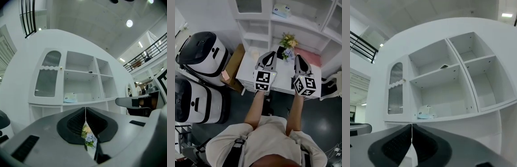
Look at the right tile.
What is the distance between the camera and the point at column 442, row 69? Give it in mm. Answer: approximately 476 mm
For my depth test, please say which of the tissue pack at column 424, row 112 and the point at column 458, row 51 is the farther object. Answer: the point at column 458, row 51
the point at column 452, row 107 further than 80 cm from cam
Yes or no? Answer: no
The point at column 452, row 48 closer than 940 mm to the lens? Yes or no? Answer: yes
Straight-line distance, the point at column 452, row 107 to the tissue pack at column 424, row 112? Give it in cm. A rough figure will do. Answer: approximately 25 cm
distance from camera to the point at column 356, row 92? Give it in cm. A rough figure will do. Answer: approximately 174 cm
